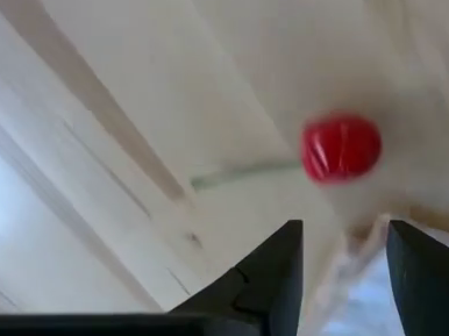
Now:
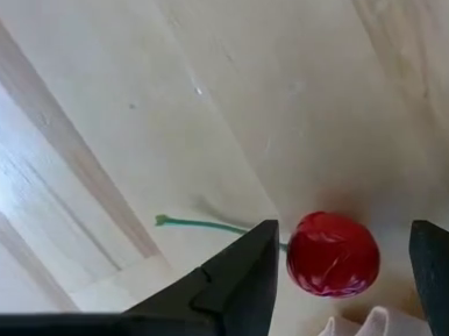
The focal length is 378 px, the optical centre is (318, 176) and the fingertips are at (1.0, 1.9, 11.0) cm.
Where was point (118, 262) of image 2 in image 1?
[145, 205]
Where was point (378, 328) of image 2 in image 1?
[381, 240]
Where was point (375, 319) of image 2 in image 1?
[379, 229]
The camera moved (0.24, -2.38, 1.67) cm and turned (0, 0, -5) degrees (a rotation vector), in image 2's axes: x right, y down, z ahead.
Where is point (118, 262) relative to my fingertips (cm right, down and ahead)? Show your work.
Same point in image 1: (145, 205)
Lens distortion: small
With the camera's turn undone = (145, 205) rotated by (0, 0, 5) degrees = (143, 190)
Shift in y = 190 - 262 = -72 px
Pixels from centre = 190 - 176 = 14 px
Depth = (focal length * move down - pixels from centre * move ahead) / shift = (378 * (-2.38) - 14 * 1.67) / (-72) = (-899.64 - 23.38) / (-72) = -923.02 / (-72) = 12.8 cm
Right of the camera = (x - centre x) * depth / focal length = (118 - 318) * 12.8 / 378 = -6.8 cm
Down from the camera = (y - centre y) * depth / focal length = (262 - 176) * 12.8 / 378 = 2.9 cm
Offset = (right, down, depth) - fingertips = (-6.8, 2.9, 12.8) - (1.0, 1.9, 11.0) = (-7.8, 1.0, 1.8) cm
Between the fingers? no
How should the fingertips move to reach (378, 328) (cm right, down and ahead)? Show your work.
Same point in image 1: (381, 240)
Lens distortion: small
With the camera's turn undone = (381, 240) rotated by (0, 0, 5) degrees = (375, 245)
Shift in y = 245 - 328 = -83 px
Pixels from centre = 245 - 176 = 69 px
Depth = (focal length * move down - pixels from centre * move ahead) / shift = (378 * (-2.38) - 69 * 1.67) / (-83) = (-899.64 - 115.23) / (-83) = -1014.87 / (-83) = 12.2 cm
Right of the camera = (x - centre x) * depth / focal length = (378 - 318) * 12.2 / 378 = 1.9 cm
Down from the camera = (y - centre y) * depth / focal length = (328 - 176) * 12.2 / 378 = 4.9 cm
Offset = (right, down, depth) - fingertips = (1.9, 4.9, 12.2) - (1.0, 1.9, 11.0) = (0.9, 3.0, 1.2) cm
Between the fingers? no
